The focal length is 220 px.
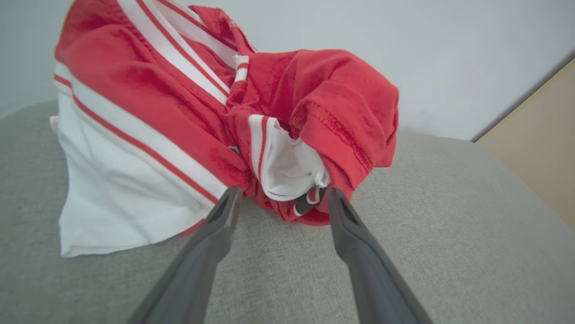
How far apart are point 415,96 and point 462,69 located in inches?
5.02

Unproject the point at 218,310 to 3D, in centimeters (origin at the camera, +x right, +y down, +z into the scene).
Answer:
(-3.8, 7.3, 12.0)

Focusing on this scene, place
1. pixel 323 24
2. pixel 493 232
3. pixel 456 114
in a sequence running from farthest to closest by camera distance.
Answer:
pixel 456 114, pixel 323 24, pixel 493 232

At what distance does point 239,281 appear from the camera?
0.132m

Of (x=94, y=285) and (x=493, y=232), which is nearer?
(x=94, y=285)

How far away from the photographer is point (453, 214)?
24.8 cm

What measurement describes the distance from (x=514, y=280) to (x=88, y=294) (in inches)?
14.06

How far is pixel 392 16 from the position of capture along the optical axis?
370mm

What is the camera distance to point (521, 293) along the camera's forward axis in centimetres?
19.8

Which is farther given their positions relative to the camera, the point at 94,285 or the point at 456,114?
the point at 456,114

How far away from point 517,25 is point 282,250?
0.731 metres

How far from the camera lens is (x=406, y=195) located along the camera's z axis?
0.788 ft

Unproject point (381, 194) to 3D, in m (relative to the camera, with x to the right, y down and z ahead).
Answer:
(0.100, 0.016, 0.228)

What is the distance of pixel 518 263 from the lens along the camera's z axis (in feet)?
0.753

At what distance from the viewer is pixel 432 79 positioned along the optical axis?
509 millimetres

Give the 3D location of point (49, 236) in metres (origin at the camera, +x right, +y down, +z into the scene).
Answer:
(-0.147, 0.036, 0.126)

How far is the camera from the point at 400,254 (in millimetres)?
182

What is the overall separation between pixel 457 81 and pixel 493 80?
15.4 centimetres

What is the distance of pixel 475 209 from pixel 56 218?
0.420 meters

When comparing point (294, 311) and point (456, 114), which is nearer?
point (294, 311)

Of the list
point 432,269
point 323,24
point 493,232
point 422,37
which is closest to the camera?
point 432,269

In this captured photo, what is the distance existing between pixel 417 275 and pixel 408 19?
44.0 centimetres

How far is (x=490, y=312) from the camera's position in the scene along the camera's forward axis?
0.561 ft
